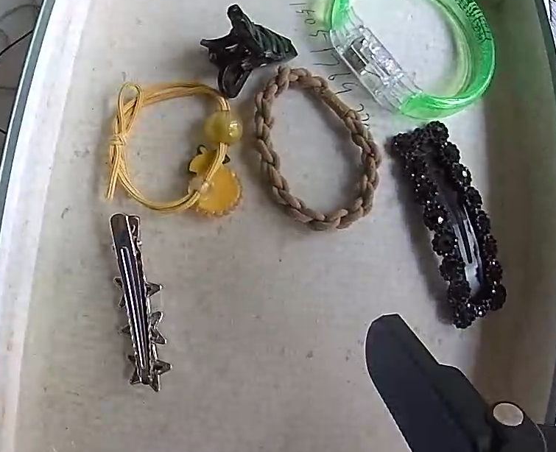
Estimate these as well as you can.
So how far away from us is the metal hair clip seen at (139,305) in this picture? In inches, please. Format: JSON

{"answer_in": 6.2}

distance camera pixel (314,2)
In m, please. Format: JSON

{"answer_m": 0.186}

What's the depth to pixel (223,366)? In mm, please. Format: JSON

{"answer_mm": 162}

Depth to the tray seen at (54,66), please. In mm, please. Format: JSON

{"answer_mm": 154}

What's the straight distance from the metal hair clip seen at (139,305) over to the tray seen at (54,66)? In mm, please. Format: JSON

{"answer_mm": 99}

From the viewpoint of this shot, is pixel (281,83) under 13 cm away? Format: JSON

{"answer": false}

